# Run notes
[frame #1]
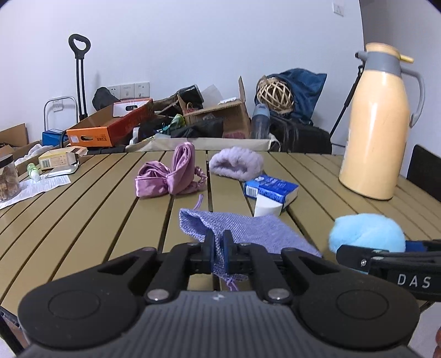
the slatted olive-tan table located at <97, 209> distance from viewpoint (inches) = 11.2
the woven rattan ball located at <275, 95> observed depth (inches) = 36.0
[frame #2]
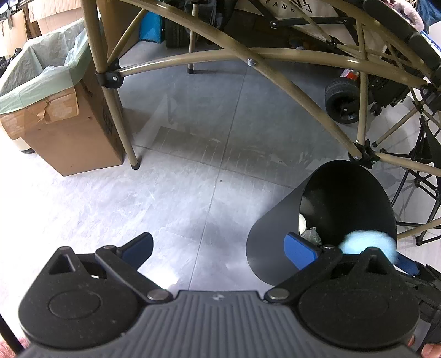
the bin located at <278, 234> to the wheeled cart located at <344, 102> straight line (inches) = 24.9
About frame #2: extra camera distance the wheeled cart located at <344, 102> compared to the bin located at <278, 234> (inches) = 13.1
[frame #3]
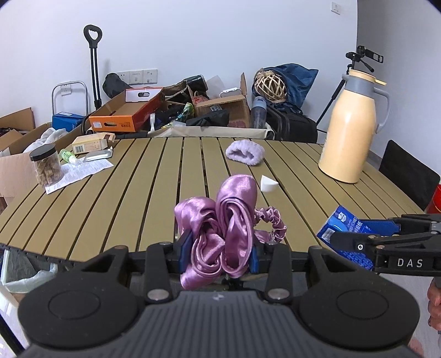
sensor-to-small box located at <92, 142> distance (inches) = 22.4
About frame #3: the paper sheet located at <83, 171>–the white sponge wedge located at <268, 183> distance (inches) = 19.1
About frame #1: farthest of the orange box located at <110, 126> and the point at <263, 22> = point at <263, 22>
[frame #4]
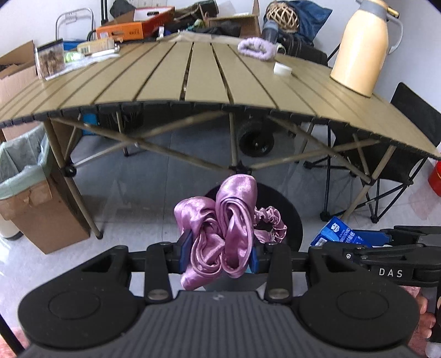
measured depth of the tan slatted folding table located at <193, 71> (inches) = 12.3
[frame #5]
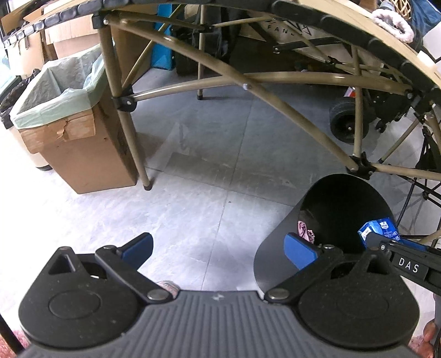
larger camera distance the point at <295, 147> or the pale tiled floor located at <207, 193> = point at <295, 147>
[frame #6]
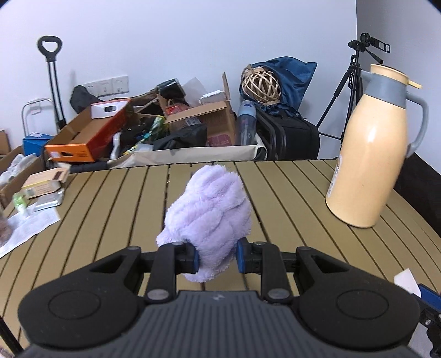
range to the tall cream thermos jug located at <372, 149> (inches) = 11.0
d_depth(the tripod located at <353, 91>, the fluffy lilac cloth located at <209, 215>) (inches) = 27.3
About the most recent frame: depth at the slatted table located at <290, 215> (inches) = 15.3
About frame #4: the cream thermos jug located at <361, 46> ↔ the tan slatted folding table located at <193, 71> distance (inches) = 17.8
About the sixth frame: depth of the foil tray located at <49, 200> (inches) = 15.4
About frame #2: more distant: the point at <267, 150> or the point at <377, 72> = point at <267, 150>
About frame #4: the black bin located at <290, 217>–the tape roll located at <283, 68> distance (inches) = 12.9
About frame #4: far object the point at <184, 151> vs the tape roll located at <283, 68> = point at <184, 151>
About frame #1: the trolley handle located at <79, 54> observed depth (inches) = 25.5
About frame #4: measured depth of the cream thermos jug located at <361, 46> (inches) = 13.8
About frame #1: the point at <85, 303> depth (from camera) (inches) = 1.8
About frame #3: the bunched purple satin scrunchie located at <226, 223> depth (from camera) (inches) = 5.1
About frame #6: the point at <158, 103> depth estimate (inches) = 32.7
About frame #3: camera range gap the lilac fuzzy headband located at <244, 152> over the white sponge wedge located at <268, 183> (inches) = 3.4
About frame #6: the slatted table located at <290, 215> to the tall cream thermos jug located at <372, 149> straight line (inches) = 8.1
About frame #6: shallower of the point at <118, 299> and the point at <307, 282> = point at <118, 299>
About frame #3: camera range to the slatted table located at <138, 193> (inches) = 16.3
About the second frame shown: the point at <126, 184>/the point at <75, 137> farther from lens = point at <126, 184>
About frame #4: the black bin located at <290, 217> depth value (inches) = 17.0
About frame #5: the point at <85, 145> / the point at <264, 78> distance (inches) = 14.8
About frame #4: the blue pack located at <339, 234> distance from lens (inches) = 7.8
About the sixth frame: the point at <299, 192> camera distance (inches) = 18.0
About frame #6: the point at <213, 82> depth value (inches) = 37.8
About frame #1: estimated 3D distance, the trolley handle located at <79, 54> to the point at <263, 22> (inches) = 38.2
